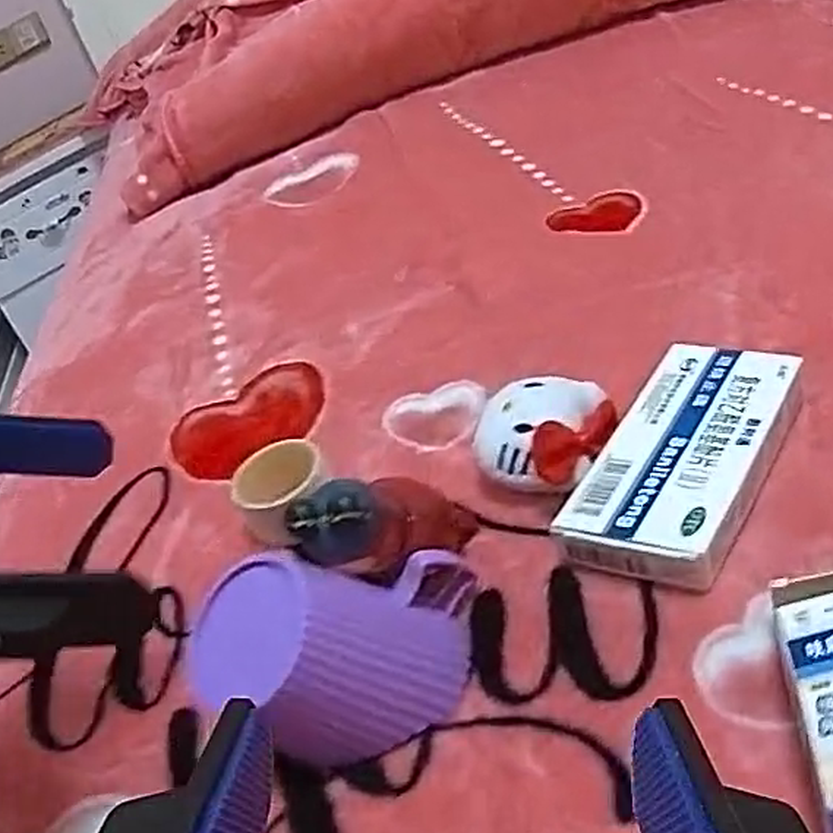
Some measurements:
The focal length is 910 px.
How much does the purple cup measure along its longest side? A rough figure will do. It measures roughly 9 cm.
Width across the purple cup, please. A rough figure will do. It measures about 6 cm.
How far is the purple cup from where the picture was taken? A rough figure will do. I'd say 26 cm.
